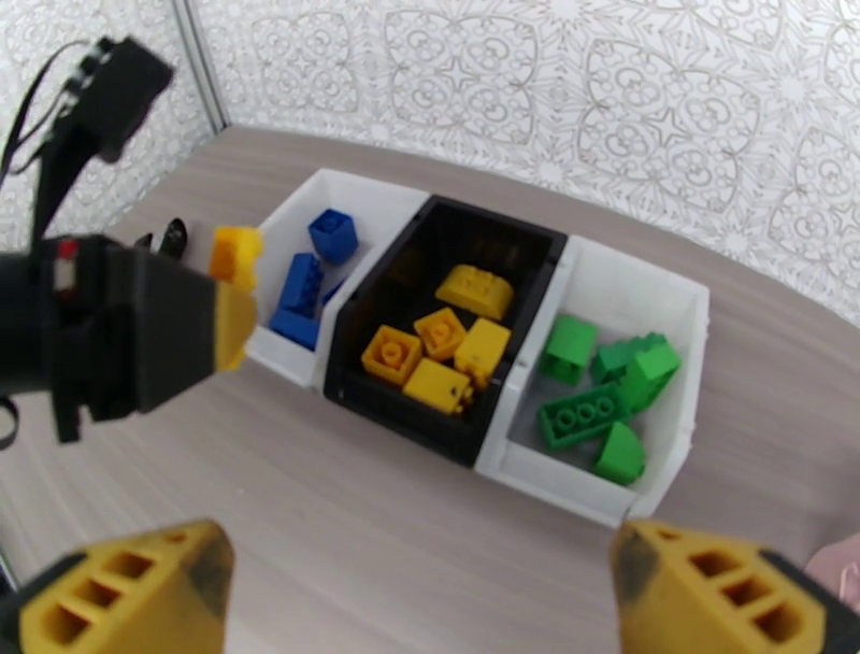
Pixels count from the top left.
**Question:** To stop the yellow brick at (478,355) from being pushed sideways into the blue brick at (332,230), which side of the yellow brick at (478,355) should a stopper go on, left or right, as the camera sees it?
1: right 2: left
**Answer:** 2

**Question:** Suppose the yellow brick at (478,355) gets carried past the blue brick at (332,230) to its far side. Would it go right or left across the image?
1: right 2: left
**Answer:** 2

